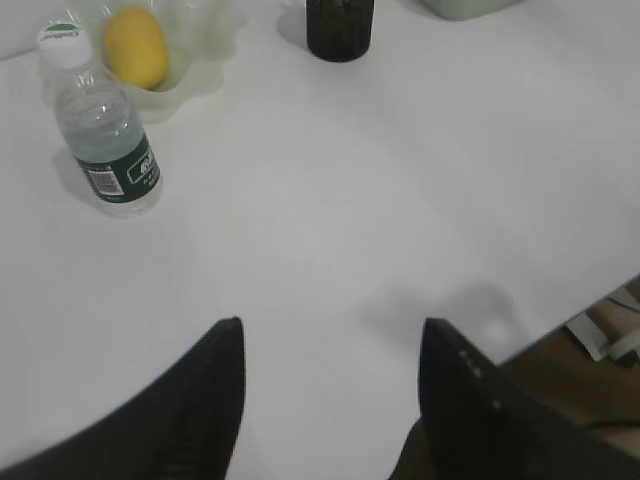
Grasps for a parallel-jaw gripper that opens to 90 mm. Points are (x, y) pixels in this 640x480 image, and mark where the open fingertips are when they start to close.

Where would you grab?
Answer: [[40, 87], [118, 62]]

